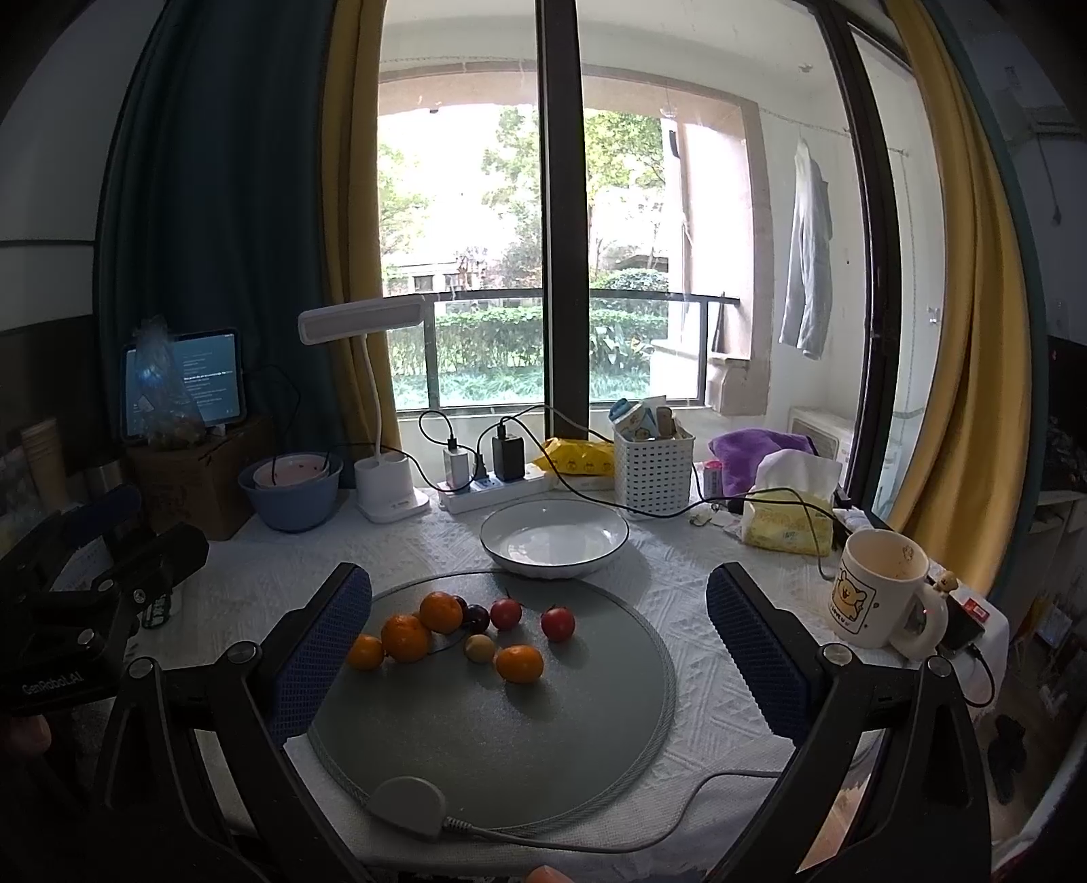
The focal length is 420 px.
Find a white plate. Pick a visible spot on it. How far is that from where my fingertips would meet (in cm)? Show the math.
Where the fingertips would meet: at (541, 559), depth ≈ 12.9 cm
White plate: at (537, 538), depth ≈ 51.9 cm
Ahead = object depth - fingertip depth = 51.9 - 12.9 = 39.0 cm
Right of the fingertips ≈ -0.2 cm
Down from the fingertips ≈ 8.3 cm
Straight-line distance = √(ahead² + right² + down²) = √(39.0² + (-0.2)² + 8.3²) = 39.9 cm
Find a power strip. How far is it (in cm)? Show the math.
Pixel: (488, 492)
Edges: (438, 502), (552, 473)
Span in pixels = √((552 - 438)² + (502 - 473)²) = 118 px
Actual span ≈ 18.5 cm
Depth = focal length · actual span / span in pixels = 420 · 18.5 / 118 = 65.8 cm
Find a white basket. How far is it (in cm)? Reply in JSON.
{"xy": [651, 470], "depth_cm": 54.0}
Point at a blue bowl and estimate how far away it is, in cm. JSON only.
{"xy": [296, 507], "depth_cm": 49.5}
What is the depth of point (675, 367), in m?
2.314
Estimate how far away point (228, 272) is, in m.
0.533
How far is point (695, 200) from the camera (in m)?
1.843
